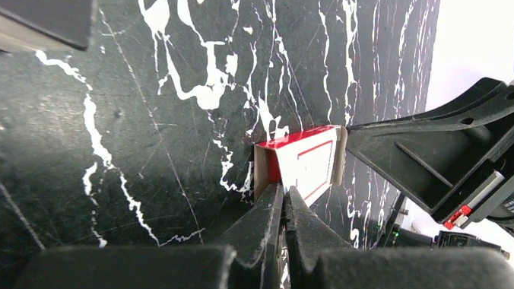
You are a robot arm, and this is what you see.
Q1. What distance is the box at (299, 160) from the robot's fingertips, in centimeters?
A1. 1.7

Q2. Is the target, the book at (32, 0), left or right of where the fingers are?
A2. left

